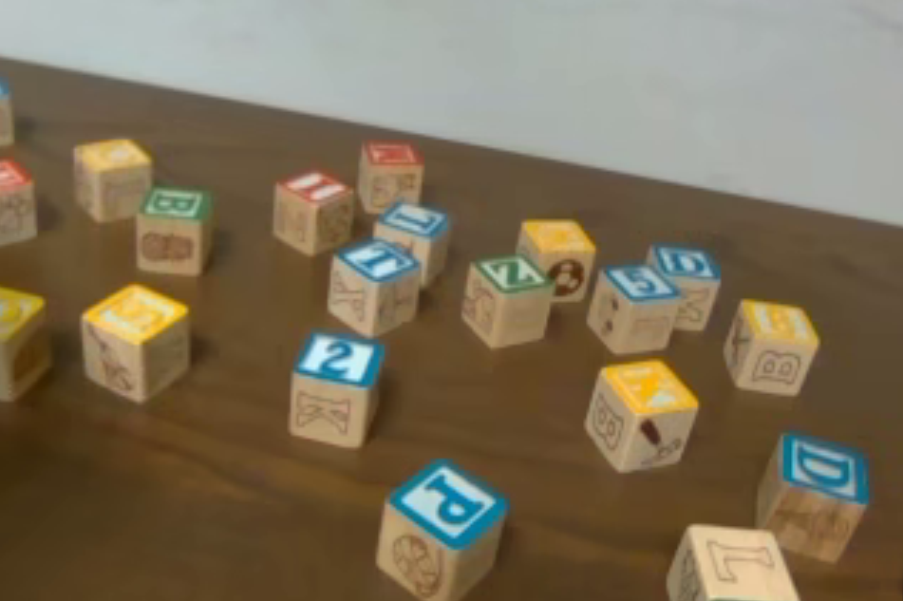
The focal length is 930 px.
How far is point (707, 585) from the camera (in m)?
0.284
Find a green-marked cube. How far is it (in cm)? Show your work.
Location: (733, 591)
Opposite edges: (667, 591), (798, 599)
Size in the image = sqrt((798 - 667)^2 + (599 - 591)^2) = 131 px
Real size ≈ 4.2 cm
Depth = focal length * real size / size in the image = 930 * 4.2 / 131 = 29.8 cm
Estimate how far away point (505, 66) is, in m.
0.595
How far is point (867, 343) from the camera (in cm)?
47.9
